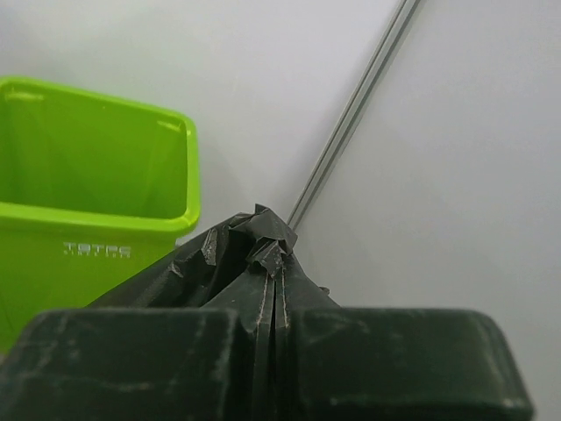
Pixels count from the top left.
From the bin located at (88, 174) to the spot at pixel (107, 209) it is 86 millimeters.
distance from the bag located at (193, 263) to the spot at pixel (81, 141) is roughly 572 millimeters
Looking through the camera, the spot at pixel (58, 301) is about 482 millimeters away.
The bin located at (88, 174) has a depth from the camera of 638 millimeters.
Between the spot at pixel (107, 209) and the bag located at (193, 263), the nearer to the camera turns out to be the bag located at (193, 263).
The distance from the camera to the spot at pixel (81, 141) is 594 millimeters.
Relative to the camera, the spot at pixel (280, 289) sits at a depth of 94 millimeters.
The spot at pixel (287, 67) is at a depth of 663 millimeters.
